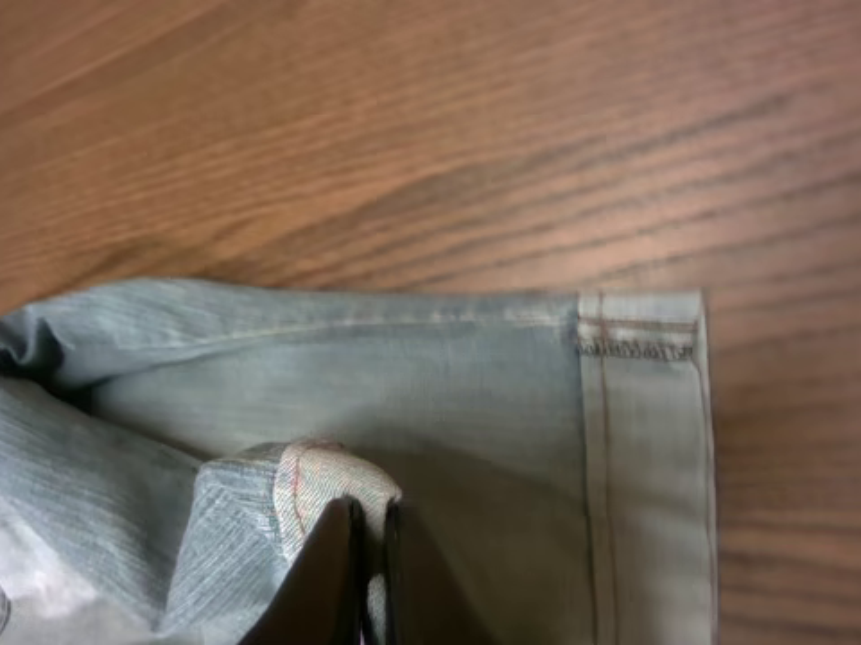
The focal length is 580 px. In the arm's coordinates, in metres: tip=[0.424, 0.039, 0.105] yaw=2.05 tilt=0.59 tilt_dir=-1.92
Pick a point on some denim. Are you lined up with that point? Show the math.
Denim: at (72, 481)
Spot straight below the gripper: (508, 423)
Error right in the image ≈ -0.162 m
Error up in the image ≈ -0.030 m
Image right, in the arm's axes = (cos(yaw), sin(yaw)) = (cos(2.05), sin(2.05)) = (-0.461, 0.887)
Image up, in the arm's axes = (-sin(yaw), cos(yaw)) = (-0.887, -0.461)
Move = error right * image right + error up * image up = -0.162 * (-0.461, 0.887) + (-0.030) * (-0.887, -0.461) = (0.101, -0.130) m
Target = tip + move = (0.424, 0.039) + (0.101, -0.130) = (0.525, -0.091) m
Distance to move = sqrt(0.101^2 + (-0.130)^2) = 0.165 m
Lined up (within 0.02 m)? 0.165 >= 0.02, so no
